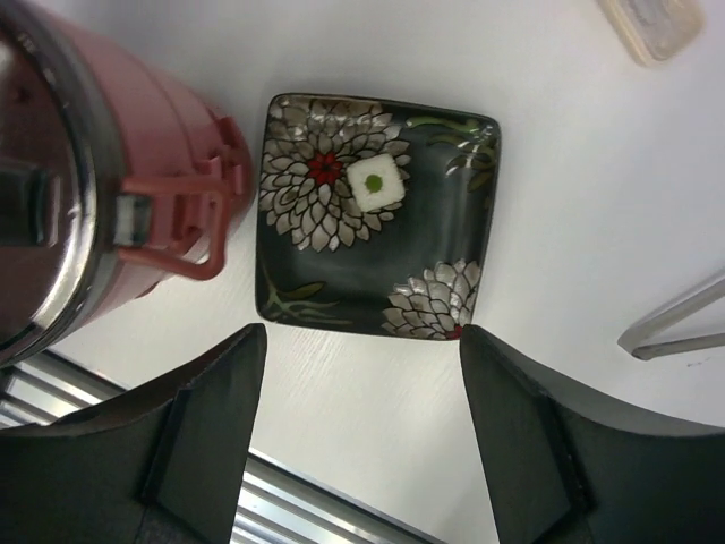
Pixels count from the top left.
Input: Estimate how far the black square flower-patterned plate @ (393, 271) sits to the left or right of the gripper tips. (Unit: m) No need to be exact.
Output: right by 0.03 m
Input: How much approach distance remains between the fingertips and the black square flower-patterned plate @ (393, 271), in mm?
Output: about 177 mm
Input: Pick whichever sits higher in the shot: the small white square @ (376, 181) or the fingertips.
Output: the small white square @ (376, 181)
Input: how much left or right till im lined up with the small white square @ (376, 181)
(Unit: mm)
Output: right by 10 mm
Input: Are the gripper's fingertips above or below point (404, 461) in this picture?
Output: above
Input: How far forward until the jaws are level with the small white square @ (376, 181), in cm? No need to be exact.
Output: about 21 cm
